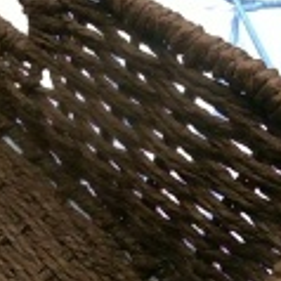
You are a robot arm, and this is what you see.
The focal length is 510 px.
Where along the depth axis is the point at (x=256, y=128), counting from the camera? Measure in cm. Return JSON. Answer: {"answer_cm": 14.5}
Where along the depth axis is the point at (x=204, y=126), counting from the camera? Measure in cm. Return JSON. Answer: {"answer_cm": 15.9}
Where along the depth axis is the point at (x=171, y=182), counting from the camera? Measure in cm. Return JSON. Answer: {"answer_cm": 18.1}
